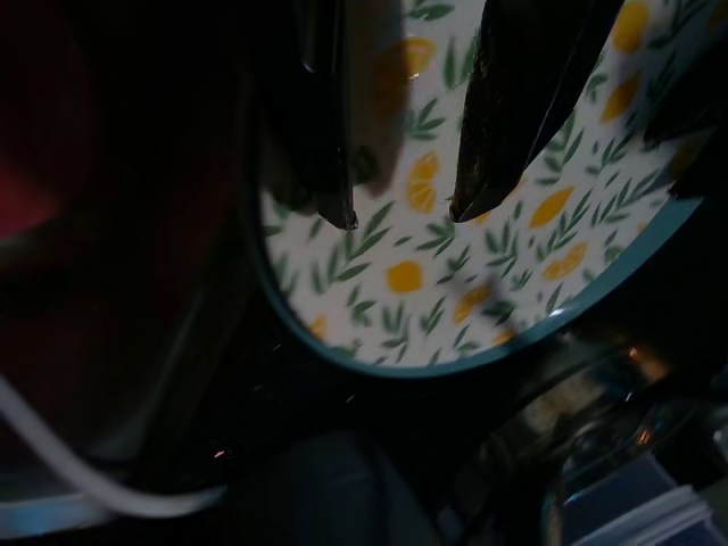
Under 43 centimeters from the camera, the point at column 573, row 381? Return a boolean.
true
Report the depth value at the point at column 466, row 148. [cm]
9.3 centimeters
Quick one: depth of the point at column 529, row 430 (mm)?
222 millimeters
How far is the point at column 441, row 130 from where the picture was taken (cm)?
13.1 centimeters
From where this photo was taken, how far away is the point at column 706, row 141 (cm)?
18.4 centimeters
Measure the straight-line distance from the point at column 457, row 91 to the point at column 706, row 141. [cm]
13.0 centimeters
